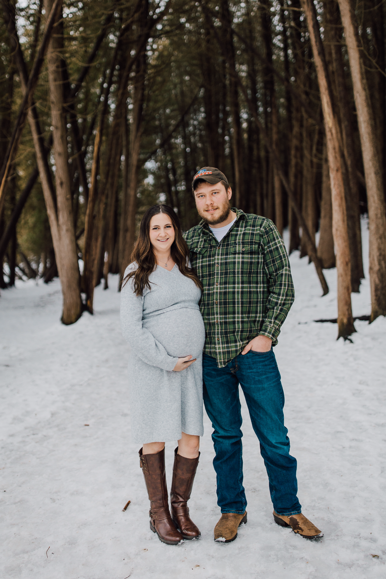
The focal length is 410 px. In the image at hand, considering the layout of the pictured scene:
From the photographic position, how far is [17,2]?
7797mm

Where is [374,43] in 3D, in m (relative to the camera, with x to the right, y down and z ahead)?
(4.84, -6.55, 10.80)

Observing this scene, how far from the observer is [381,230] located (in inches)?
237

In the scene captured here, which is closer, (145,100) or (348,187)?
(348,187)

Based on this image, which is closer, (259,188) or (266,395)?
(266,395)

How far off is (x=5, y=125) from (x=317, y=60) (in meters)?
10.8

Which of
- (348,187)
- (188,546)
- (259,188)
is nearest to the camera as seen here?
(188,546)

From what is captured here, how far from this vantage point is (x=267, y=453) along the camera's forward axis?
2357mm

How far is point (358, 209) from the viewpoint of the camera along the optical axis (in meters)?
8.51

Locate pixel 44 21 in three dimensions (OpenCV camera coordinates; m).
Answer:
(-2.49, -4.49, 6.79)

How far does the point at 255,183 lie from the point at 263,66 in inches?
421

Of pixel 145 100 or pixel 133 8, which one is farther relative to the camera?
pixel 145 100

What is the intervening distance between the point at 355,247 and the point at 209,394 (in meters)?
7.09

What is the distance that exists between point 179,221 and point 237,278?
568 millimetres

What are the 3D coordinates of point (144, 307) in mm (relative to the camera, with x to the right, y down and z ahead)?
(-279, 101, 2340)

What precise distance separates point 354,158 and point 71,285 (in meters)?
6.22

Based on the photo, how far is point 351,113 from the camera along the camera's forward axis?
7715 millimetres

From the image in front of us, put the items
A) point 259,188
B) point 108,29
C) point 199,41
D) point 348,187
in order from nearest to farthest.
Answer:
point 348,187 < point 108,29 < point 199,41 < point 259,188

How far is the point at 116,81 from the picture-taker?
10164 mm

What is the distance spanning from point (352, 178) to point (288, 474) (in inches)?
272

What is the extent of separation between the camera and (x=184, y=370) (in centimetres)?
238

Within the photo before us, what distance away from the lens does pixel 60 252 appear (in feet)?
27.5

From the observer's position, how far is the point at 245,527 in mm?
2428
